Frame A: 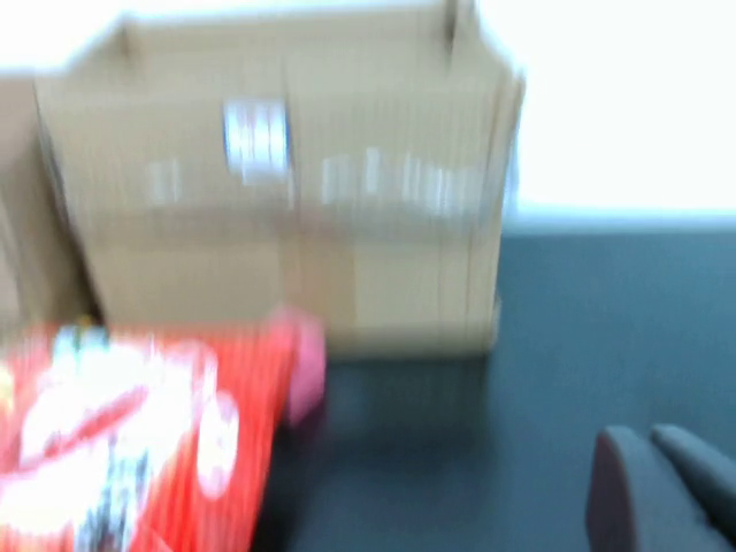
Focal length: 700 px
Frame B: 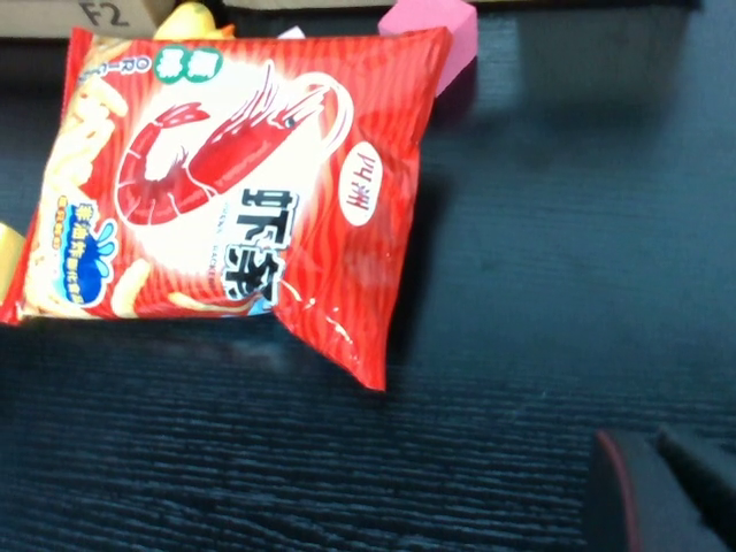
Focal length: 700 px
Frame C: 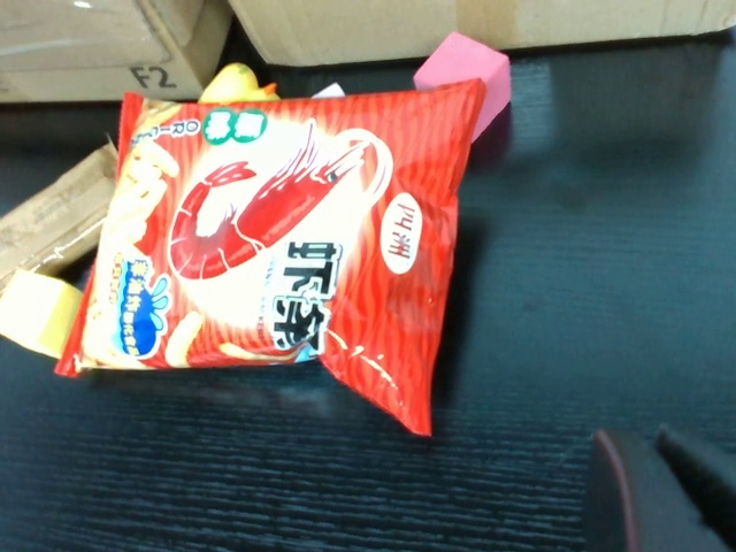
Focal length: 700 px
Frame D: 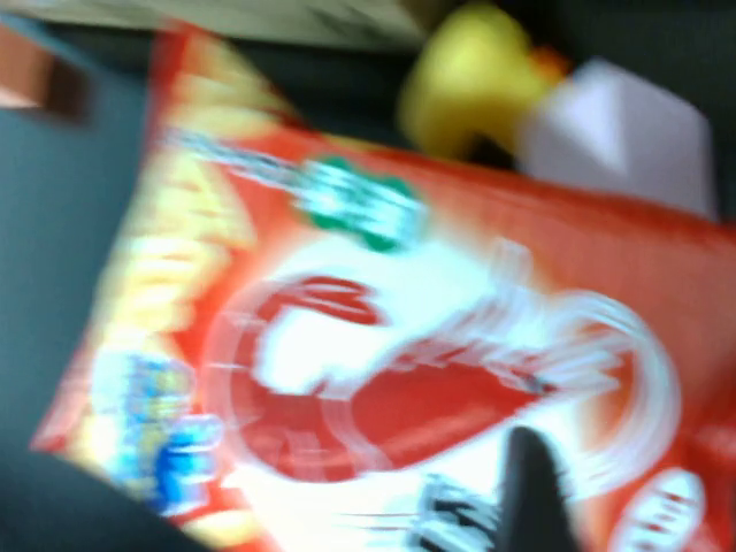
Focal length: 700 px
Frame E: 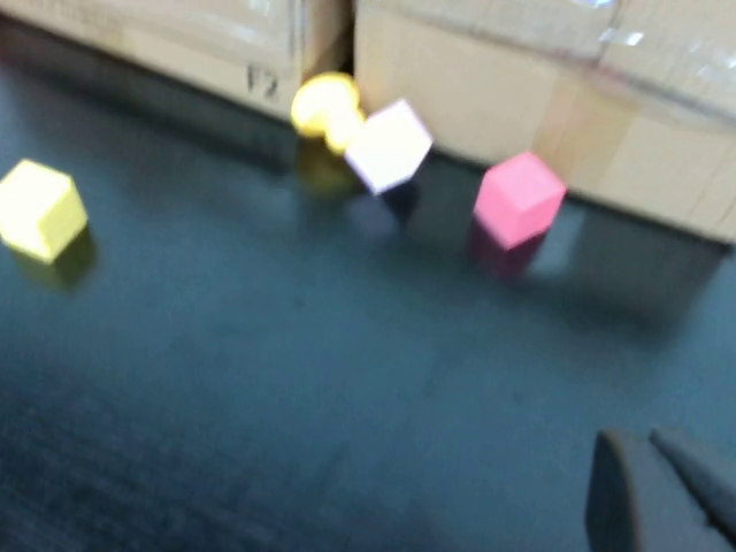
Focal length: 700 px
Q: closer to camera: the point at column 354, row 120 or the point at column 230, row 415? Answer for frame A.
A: The point at column 230, row 415
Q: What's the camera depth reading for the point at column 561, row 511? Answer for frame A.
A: 14.6 inches
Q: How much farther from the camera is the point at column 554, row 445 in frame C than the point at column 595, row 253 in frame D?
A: 6.9 inches
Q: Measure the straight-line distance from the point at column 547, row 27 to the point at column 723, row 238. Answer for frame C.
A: 6.0 inches
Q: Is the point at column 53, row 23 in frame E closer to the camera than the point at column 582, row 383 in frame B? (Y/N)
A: N
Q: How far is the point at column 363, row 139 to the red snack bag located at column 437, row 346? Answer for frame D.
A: 6.3 inches
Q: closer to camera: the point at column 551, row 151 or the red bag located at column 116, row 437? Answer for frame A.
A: The red bag located at column 116, row 437
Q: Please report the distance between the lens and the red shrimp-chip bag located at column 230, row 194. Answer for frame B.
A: 11.6 inches
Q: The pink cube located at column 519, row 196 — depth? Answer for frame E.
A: 16.8 inches
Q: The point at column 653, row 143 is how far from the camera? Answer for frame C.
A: 14.3 inches
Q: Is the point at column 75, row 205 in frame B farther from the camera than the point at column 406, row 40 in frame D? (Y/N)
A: Y
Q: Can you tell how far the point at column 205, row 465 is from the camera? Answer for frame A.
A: 12.9 inches
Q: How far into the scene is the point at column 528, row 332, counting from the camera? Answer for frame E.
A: 16.1 inches
